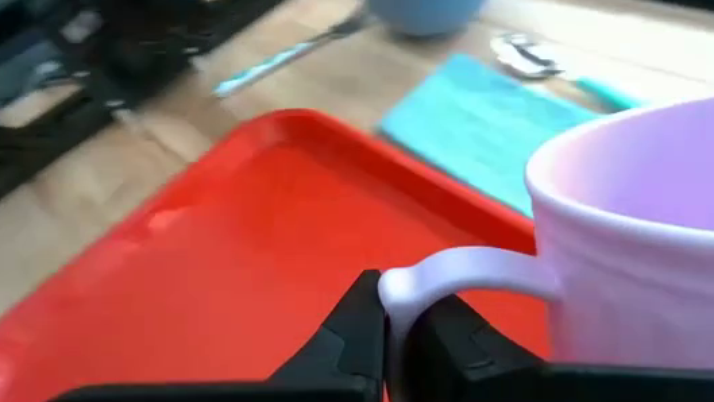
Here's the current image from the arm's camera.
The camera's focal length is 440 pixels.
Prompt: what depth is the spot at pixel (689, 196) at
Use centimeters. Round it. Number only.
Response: 11

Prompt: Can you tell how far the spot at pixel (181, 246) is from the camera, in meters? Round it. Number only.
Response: 0.37

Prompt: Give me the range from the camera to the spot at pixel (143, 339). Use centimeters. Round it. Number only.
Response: 32

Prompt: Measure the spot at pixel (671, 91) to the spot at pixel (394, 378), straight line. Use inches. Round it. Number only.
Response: 15

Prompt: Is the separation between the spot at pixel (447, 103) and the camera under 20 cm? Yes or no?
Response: No.

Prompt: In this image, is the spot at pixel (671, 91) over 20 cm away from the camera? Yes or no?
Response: Yes.

